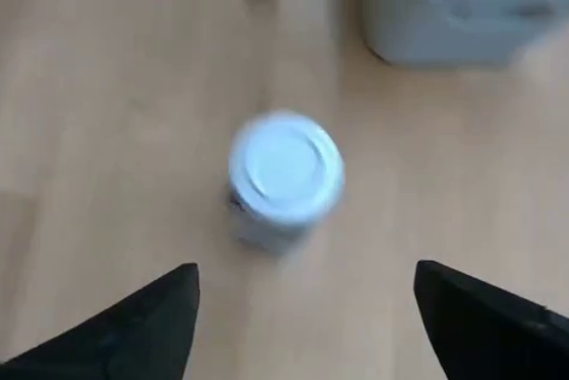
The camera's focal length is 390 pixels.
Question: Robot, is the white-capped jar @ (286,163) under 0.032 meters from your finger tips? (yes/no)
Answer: no

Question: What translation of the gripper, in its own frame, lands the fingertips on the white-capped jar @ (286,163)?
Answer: 0.004 meters left, then 0.021 meters up, then 0.057 meters forward

